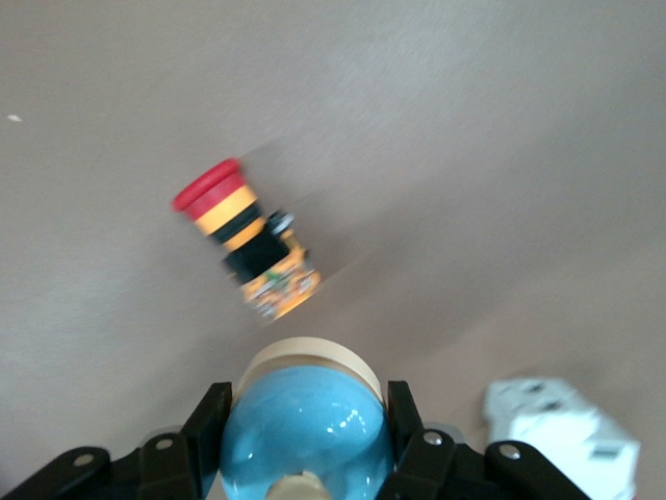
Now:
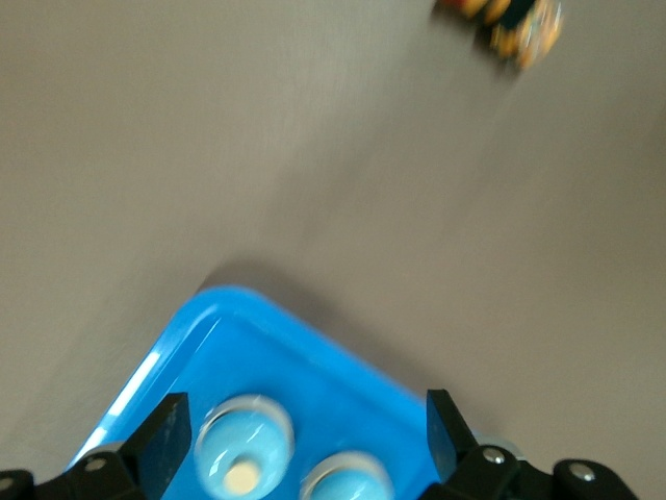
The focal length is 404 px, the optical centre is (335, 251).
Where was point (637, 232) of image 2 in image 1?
out of view
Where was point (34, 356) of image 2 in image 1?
out of view
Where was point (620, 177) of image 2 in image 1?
hidden
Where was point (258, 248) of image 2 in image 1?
out of view
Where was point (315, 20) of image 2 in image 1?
[32, 165]
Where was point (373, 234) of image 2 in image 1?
[50, 416]
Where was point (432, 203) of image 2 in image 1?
[130, 408]
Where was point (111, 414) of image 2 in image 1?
out of view
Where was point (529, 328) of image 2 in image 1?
out of view
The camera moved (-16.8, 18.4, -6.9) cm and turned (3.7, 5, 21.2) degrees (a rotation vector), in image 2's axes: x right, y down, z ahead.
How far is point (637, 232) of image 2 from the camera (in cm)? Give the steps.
In image 1: out of view, so can't triangulate
Depth by eye ≈ 31.9 cm
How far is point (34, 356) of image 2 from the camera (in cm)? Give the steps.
In image 1: out of view, so can't triangulate
Depth by eye ≈ 26.0 cm
